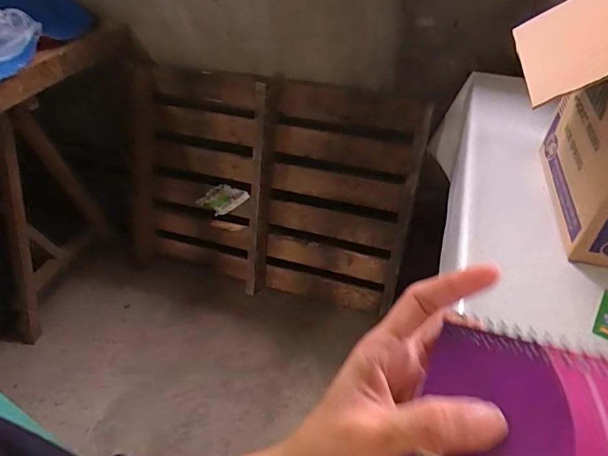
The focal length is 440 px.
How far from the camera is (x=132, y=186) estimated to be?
161.2 cm

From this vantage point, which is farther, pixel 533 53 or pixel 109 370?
pixel 109 370

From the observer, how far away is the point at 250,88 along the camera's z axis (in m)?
1.325

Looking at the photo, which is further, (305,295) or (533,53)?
(305,295)

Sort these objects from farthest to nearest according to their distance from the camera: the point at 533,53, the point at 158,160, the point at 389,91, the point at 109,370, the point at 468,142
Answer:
the point at 158,160, the point at 109,370, the point at 389,91, the point at 468,142, the point at 533,53

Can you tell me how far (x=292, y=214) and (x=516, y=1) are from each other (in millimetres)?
856

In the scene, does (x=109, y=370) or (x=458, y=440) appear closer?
(x=458, y=440)

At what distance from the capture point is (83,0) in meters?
1.481

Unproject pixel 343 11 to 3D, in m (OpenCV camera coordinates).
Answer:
(0.112, -0.608, 1.244)

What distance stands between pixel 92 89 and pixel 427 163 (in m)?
0.973

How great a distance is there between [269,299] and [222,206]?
360 millimetres

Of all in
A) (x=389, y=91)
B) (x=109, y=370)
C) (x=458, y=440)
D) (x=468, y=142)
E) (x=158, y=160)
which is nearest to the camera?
(x=458, y=440)

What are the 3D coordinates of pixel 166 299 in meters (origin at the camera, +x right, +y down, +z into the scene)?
(-0.479, 0.251, 1.558)

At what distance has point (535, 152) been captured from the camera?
0.774m

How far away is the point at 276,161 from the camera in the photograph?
4.648ft

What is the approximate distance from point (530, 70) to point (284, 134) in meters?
0.769

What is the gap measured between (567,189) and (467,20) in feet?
1.899

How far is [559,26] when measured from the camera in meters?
0.677

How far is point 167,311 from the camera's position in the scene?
1.534 meters

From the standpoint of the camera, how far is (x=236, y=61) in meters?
1.538

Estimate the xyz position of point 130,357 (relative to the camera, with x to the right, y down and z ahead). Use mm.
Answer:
(-539, 404, 1391)

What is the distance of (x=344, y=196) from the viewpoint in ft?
4.613

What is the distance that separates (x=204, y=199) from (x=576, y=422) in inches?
57.29
